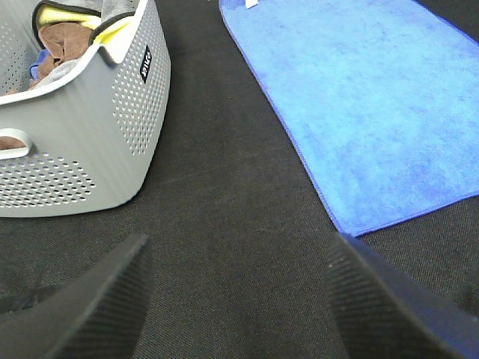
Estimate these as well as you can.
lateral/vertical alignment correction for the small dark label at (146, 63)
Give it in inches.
4.4 inches left / 0.9 inches up
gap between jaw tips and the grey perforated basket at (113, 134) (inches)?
11.8 inches
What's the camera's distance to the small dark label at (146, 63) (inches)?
18.7 inches
